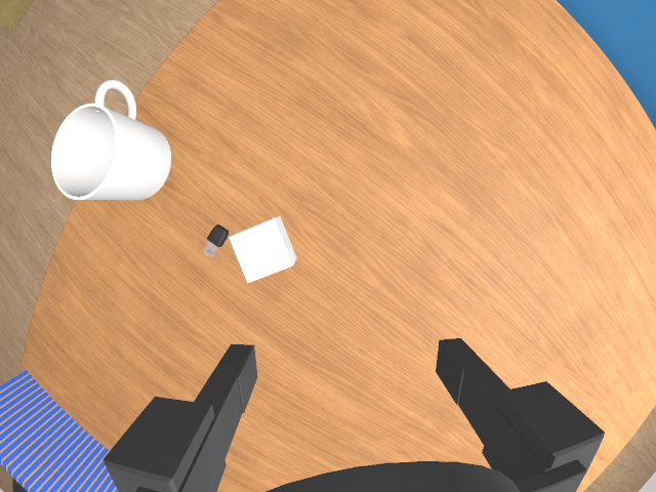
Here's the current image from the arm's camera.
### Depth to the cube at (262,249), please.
I'd estimate 0.290 metres.

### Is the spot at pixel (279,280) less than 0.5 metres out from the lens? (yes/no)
Yes.

